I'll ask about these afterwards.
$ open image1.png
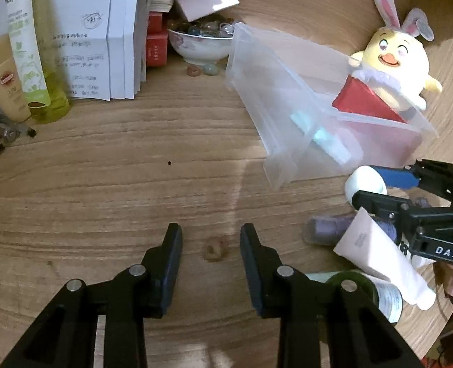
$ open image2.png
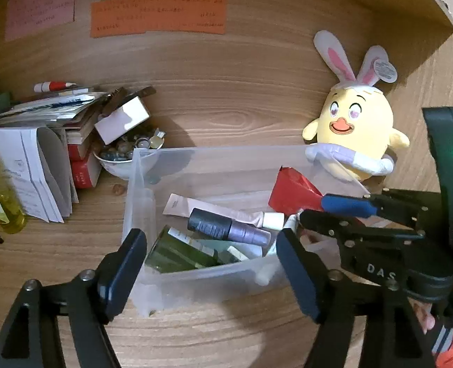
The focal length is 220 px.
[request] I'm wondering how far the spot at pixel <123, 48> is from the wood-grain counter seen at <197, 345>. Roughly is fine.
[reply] Approx. 382 millimeters.
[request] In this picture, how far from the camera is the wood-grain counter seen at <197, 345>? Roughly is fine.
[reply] Approx. 144 millimeters.
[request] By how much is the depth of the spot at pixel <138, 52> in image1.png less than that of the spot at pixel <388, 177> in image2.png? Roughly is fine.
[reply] 183 millimeters.
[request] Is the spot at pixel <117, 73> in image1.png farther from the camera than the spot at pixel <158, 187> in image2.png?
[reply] No.
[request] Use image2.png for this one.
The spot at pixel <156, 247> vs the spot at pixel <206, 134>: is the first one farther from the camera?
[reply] No.
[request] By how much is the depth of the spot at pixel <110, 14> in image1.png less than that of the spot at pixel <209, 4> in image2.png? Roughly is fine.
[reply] 125 millimeters.
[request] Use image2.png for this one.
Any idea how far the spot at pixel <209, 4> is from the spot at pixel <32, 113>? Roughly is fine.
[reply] Approx. 289 millimeters.
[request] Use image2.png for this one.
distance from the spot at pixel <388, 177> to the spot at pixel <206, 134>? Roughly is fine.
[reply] Approx. 376 millimeters.
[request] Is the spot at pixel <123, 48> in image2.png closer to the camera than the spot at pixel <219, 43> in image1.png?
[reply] No.
